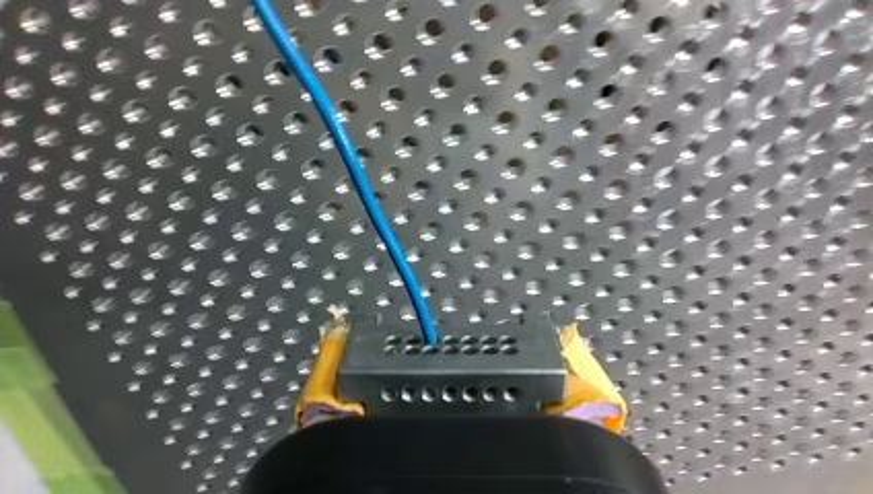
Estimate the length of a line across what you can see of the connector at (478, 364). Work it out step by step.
True span ~ 4.0 cm
Opposite edges: (342, 364), (563, 364)
Span in the image = 563 - 342 = 221 px
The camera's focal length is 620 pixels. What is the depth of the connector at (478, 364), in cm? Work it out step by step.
Distance = focal length * true span / span in the image = 620 * 4.0 / 221 = 11.2 cm
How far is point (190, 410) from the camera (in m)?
0.33
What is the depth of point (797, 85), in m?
0.24
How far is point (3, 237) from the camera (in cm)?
27.6
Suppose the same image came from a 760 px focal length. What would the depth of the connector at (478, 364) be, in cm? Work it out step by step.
Distance = focal length * true span / span in the image = 760 * 4.0 / 221 = 13.8 cm
